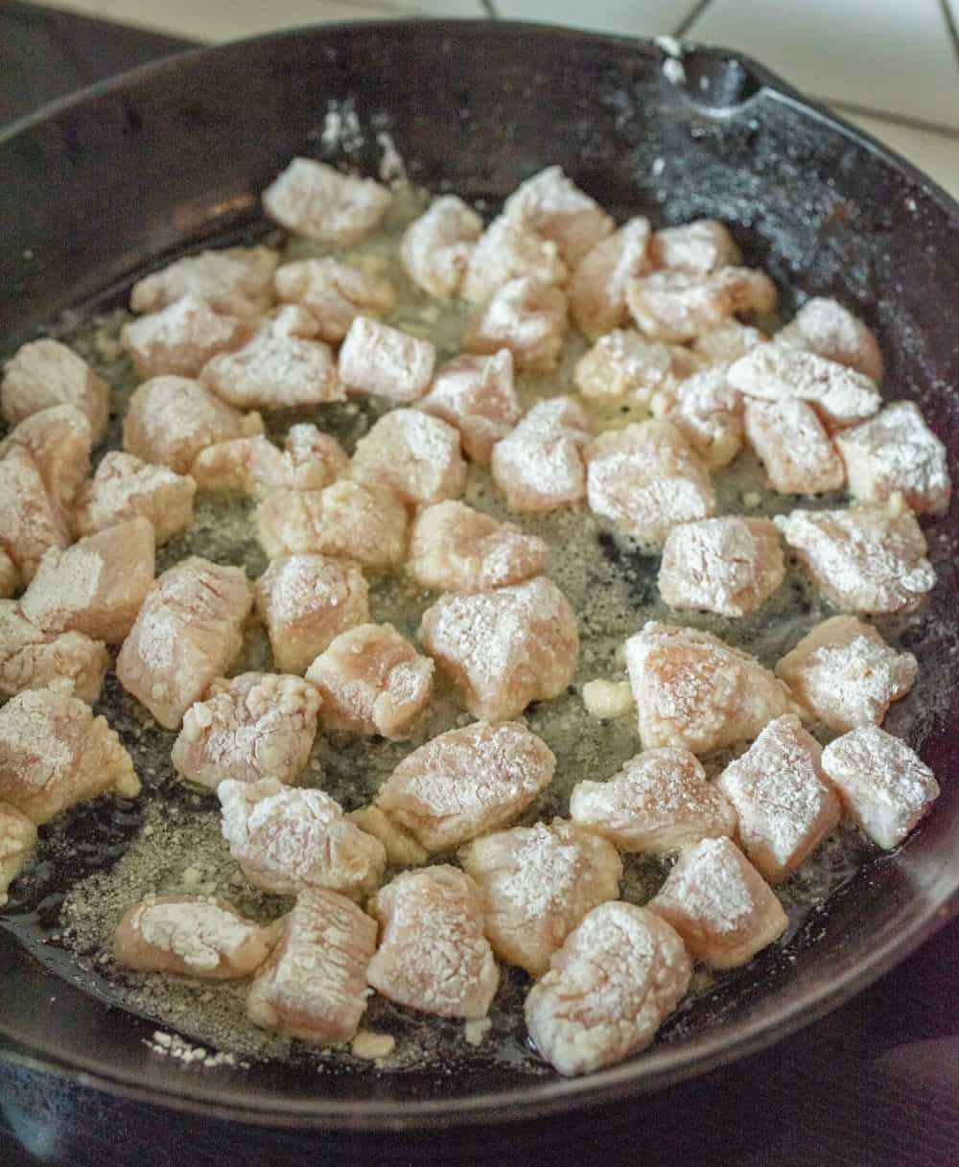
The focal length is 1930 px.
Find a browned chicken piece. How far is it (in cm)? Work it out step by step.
Position in the image: (467, 781)
Edge pixels: (387, 815), (549, 749)
Size in pixels = sqrt((549 - 387)^2 + (815 - 749)^2) = 175 px
True size: about 4.1 cm
Distance from the camera = focal length * true size / size in pixels = 1930 * 4.1 / 175 = 45.2 cm
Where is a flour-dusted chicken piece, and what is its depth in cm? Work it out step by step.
Position in the image: (608, 989)
Edge pixels: (548, 1061), (664, 921)
Size in pixels = sqrt((664 - 548)^2 + (1061 - 921)^2) = 182 px
True size: about 3.9 cm
Distance from the camera = focal length * true size / size in pixels = 1930 * 3.9 / 182 = 41.4 cm
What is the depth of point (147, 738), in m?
0.479
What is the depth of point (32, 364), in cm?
53.2
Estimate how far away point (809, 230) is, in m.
0.569
